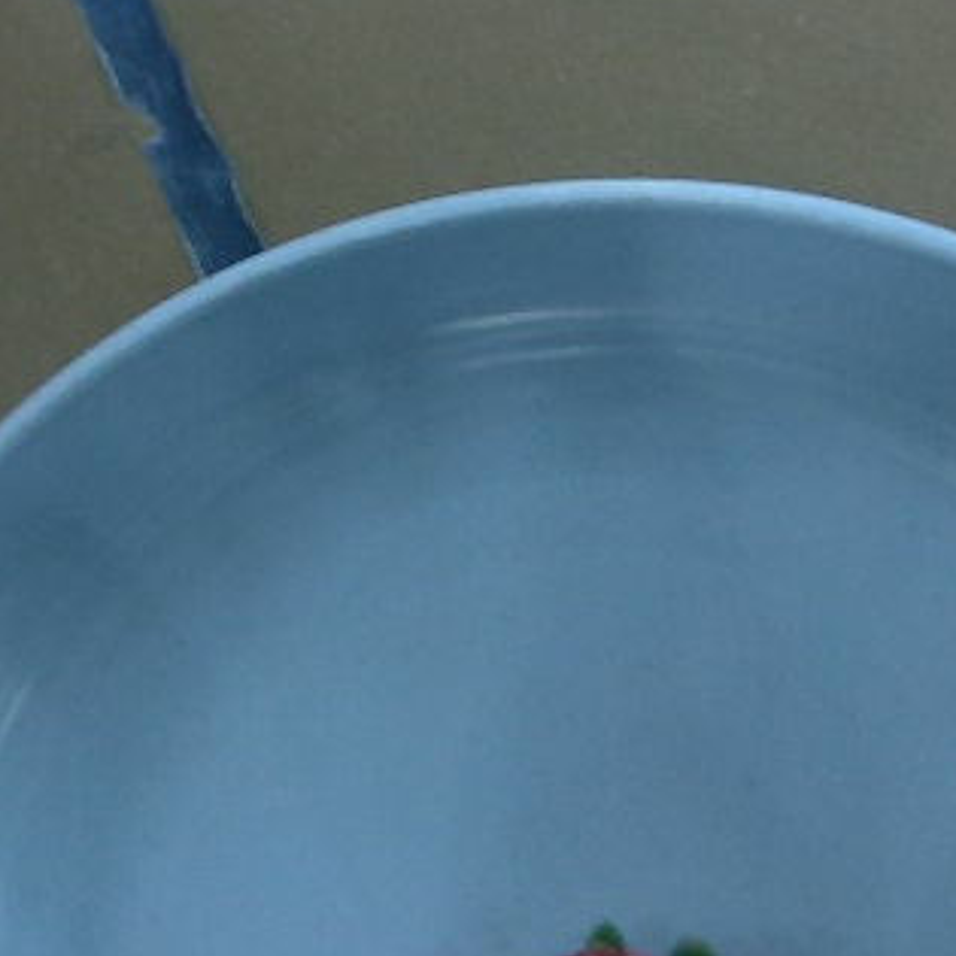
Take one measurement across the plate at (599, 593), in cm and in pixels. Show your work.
Actual size ≈ 8.5 cm
Edge pixels: (588, 186), (588, 930)
Size in pixels = 930 - 186 = 744 px
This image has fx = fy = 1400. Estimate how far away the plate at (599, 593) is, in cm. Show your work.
Depth = focal length · actual size / size in pixels = 1400 · 8.5 / 744 = 16.0 cm
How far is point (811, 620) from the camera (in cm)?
15.9
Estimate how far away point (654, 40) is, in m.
0.174
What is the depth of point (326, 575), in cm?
16.8
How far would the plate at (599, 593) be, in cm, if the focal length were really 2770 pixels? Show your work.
Depth = focal length · actual size / size in pixels = 2770 · 8.5 / 744 = 31.6 cm
